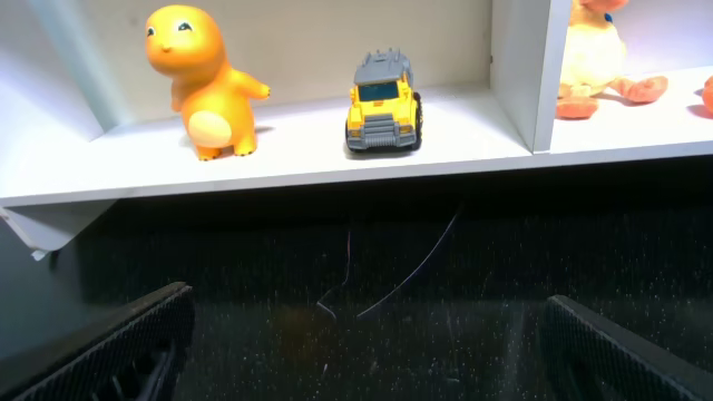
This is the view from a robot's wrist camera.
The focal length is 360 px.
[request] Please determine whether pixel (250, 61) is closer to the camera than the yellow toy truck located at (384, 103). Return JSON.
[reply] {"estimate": false}
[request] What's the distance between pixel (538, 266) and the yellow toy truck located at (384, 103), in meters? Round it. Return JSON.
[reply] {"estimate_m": 0.19}
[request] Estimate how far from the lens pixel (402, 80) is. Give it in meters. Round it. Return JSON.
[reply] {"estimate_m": 0.29}
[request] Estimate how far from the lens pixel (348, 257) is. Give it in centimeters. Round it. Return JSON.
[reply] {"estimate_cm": 35}
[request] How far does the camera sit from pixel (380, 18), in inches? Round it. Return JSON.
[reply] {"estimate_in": 16}
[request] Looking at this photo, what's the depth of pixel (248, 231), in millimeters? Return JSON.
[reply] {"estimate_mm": 410}
